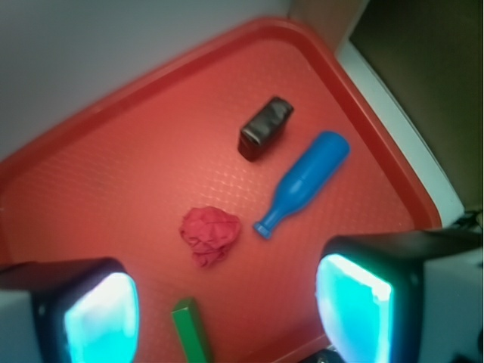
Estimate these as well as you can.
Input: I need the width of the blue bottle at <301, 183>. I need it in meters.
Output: The real-world width of the blue bottle at <301, 183> is close to 0.03 meters.
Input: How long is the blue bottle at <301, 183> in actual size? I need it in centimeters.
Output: The object referred to as the blue bottle at <301, 183> is roughly 11 centimeters long.
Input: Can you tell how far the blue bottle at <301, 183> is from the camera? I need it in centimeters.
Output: Seen from the camera, the blue bottle at <301, 183> lies at a depth of 21 centimeters.
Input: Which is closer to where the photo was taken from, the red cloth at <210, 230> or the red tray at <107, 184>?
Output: Between the red cloth at <210, 230> and the red tray at <107, 184>, the lens is nearest to the red cloth.
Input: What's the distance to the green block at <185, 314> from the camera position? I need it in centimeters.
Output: The depth of the green block at <185, 314> is 20 centimeters.
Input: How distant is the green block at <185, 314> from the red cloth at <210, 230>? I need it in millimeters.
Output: Going straight from the red cloth at <210, 230> to the green block at <185, 314> covers 74 millimeters.
